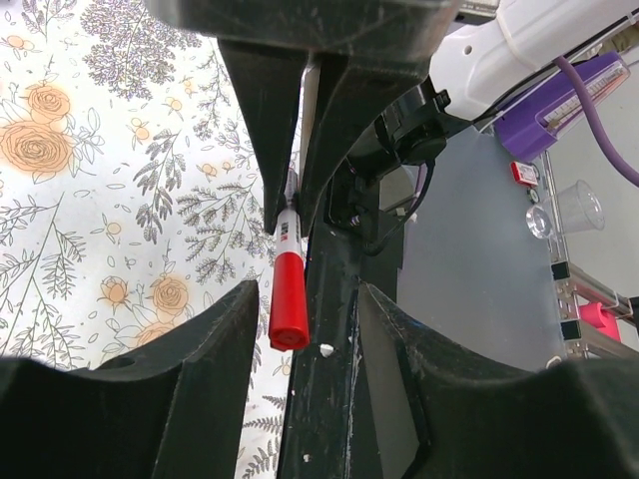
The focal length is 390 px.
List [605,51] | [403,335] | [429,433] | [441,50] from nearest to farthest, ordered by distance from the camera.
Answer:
[429,433] → [403,335] → [441,50] → [605,51]

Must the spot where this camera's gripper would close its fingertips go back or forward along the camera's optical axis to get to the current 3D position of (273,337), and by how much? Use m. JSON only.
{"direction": "back", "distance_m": 0.036}

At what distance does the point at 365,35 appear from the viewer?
0.089 metres

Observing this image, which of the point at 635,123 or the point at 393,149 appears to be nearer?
the point at 393,149

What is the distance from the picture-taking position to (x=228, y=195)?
1.168ft

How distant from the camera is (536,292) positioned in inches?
24.78

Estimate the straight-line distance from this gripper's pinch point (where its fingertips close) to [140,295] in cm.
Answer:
18.5

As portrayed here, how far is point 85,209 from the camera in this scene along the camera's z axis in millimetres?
283

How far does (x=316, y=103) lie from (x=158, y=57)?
0.301m

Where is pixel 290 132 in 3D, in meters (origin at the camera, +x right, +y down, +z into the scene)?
(-0.008, -0.039, 0.136)

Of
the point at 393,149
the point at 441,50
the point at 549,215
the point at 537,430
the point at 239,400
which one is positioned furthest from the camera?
the point at 549,215

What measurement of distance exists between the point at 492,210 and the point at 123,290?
563 millimetres

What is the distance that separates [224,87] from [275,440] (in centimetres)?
33.1

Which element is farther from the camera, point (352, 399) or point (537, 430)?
point (352, 399)

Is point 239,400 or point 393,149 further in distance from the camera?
point 393,149

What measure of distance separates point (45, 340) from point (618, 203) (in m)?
1.673

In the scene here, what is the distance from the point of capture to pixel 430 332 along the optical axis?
0.323 feet

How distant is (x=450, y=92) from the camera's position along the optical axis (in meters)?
0.330

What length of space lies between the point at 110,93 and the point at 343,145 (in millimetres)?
269

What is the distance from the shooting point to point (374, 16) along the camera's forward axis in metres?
0.087

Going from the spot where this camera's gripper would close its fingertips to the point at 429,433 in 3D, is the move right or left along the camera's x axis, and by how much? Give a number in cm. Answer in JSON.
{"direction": "right", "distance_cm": 2.1}

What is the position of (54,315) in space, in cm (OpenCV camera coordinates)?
(-16.7, 4.7, 25.1)

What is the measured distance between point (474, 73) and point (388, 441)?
0.307m

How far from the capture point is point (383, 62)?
0.326ft

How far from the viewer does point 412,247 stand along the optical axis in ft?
1.590

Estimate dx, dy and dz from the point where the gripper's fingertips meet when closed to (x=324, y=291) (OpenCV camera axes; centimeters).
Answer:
(1.4, 3.0, 23.7)

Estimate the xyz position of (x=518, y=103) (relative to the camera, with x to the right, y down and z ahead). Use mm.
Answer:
(369, -249, 691)
